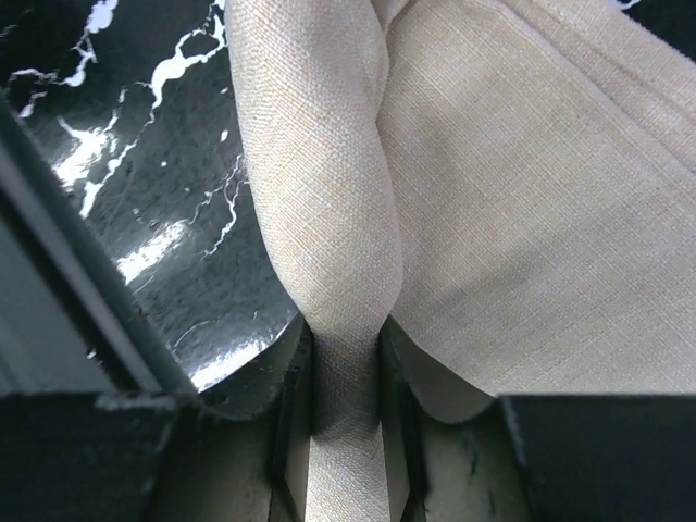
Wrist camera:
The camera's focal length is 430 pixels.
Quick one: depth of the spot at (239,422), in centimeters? 4.9 centimeters.
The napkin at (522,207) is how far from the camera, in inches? 5.1 inches.
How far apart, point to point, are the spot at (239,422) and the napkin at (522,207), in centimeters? 10.8 centimeters.
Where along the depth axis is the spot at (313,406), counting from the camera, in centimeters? 12.2 centimeters.
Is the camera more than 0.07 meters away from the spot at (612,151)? Yes.
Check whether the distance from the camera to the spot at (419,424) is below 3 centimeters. No.
